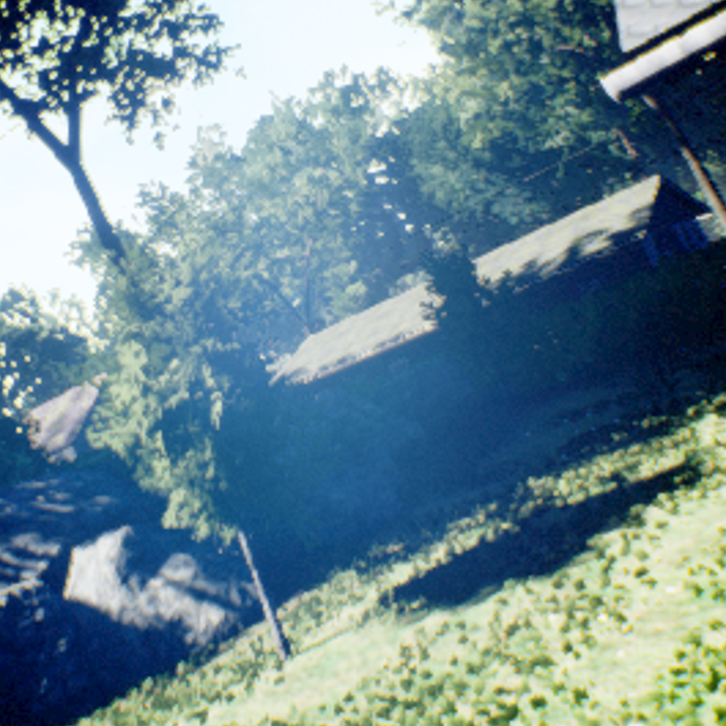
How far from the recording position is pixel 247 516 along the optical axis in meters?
15.0

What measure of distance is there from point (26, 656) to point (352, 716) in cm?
549

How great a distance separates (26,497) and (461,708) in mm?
9799

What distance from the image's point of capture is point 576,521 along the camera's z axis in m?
11.4

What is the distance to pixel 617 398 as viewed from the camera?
20.5 metres

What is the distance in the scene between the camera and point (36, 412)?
241 feet

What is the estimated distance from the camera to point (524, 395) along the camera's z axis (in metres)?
28.8

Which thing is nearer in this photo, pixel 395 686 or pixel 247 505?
pixel 395 686

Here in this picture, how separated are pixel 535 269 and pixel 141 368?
29847mm

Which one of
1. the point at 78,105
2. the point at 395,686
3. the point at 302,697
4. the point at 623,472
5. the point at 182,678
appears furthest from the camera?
the point at 78,105

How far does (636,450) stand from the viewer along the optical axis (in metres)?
14.0

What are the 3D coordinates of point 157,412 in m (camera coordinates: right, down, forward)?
(-2.24, 0.48, 9.39)

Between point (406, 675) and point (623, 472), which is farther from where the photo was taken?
point (623, 472)

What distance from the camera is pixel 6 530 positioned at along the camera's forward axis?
522 inches

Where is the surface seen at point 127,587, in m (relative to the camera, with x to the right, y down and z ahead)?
(-3.35, 3.02, 12.54)

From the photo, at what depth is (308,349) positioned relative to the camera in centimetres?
4917

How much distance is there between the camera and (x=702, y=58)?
441 centimetres

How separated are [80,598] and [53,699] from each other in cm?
144

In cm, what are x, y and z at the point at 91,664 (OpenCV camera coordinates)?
(-361, 382, 1186)

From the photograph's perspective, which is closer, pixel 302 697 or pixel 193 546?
pixel 302 697

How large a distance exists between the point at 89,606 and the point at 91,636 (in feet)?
1.31

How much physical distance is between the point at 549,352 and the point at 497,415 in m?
3.19

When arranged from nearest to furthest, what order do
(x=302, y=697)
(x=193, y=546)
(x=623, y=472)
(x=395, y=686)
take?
(x=395, y=686)
(x=302, y=697)
(x=623, y=472)
(x=193, y=546)
